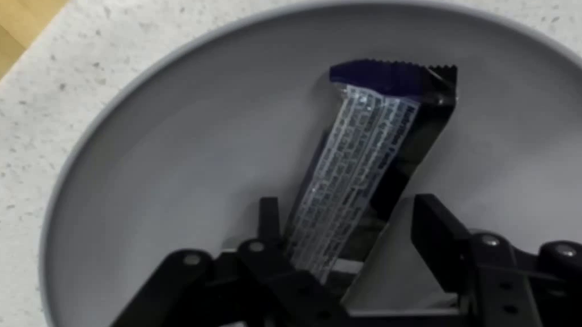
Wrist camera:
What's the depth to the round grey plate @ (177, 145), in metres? 0.163 metres
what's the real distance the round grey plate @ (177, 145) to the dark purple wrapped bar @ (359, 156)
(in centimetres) 7.1 centimetres
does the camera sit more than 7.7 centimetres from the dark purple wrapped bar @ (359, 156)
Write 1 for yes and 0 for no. 1
